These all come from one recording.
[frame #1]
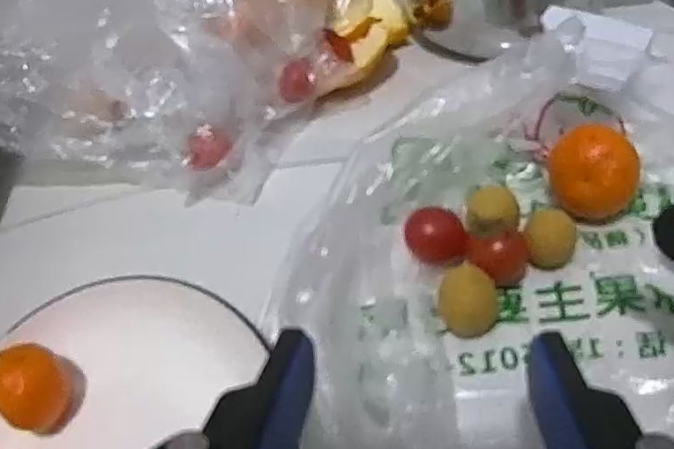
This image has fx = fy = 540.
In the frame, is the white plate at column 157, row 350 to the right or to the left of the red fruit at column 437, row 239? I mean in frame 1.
Left.
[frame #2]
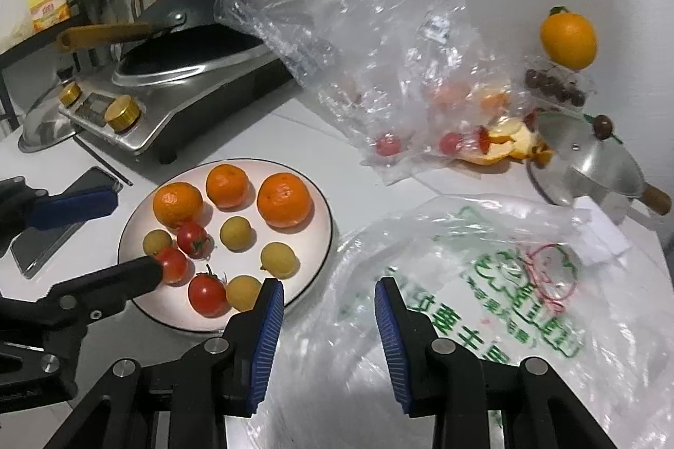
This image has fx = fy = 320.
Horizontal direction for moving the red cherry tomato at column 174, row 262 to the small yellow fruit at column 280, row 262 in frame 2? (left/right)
Right.
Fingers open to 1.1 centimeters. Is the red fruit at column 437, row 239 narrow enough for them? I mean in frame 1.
Nope.
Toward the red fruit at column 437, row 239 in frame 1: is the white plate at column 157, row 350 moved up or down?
Up.
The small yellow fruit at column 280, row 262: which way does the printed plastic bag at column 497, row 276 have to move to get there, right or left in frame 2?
Left.
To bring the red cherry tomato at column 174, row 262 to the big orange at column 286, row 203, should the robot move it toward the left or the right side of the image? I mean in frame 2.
Right.
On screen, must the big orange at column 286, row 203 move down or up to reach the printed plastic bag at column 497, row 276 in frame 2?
Down.
